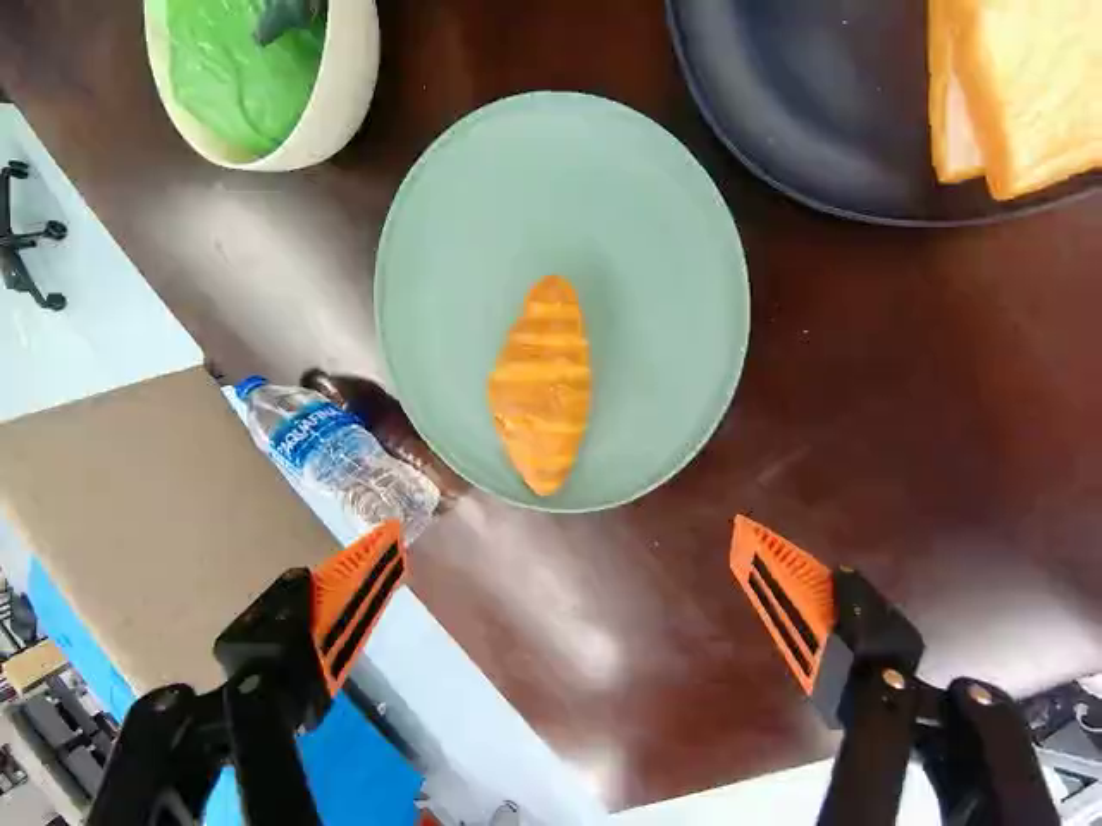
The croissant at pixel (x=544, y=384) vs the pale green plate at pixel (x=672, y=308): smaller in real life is the croissant.
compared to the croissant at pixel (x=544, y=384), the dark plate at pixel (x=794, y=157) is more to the right in this shot.
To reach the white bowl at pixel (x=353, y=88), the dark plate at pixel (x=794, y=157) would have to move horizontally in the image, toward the left.
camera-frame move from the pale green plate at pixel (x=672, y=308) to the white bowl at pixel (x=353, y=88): 8 inches left, 5 inches up and 0 inches forward
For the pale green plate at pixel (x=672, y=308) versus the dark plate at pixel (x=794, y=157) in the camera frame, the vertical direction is down.
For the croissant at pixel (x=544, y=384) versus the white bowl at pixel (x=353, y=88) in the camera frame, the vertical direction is down.
